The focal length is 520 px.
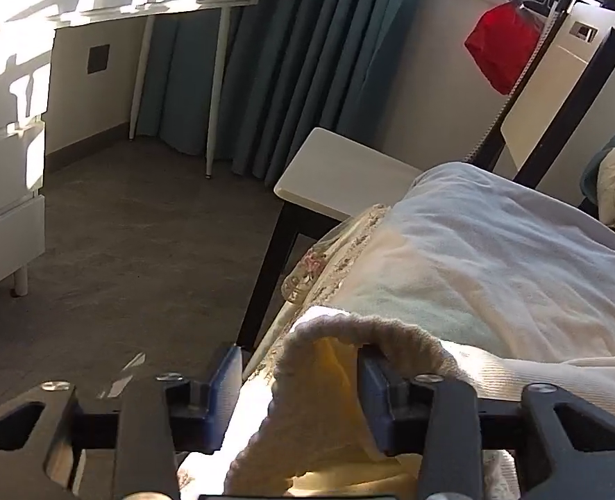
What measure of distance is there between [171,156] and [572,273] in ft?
5.011

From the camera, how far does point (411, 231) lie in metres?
0.445

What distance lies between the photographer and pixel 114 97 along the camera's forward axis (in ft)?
5.267

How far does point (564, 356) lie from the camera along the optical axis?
346 millimetres

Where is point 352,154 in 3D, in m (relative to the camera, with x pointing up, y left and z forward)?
(0.214, -0.102, 1.151)

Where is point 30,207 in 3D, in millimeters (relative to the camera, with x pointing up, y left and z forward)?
(79, 547, 921)

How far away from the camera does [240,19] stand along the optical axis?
60.27 inches

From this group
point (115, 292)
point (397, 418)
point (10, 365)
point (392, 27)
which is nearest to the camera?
point (397, 418)

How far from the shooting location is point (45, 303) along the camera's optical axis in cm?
106.2

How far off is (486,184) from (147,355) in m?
0.796

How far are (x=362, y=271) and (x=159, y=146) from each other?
5.096ft

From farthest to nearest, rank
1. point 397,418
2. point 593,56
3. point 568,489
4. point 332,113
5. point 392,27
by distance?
1. point 332,113
2. point 392,27
3. point 593,56
4. point 397,418
5. point 568,489

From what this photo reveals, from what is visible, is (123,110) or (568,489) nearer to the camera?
(568,489)

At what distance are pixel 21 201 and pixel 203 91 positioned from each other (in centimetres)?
90.6

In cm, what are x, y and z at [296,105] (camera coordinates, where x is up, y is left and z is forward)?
(45.8, 3.6, 160.3)

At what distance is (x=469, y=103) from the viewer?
4.835ft

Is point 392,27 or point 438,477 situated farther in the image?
point 392,27

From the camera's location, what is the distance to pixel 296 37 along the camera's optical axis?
150.9 cm

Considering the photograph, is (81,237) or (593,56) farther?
(81,237)

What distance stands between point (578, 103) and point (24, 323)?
1.155 m

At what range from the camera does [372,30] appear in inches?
55.44

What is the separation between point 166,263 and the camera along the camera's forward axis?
1302 mm

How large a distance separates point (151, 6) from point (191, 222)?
25.85 inches
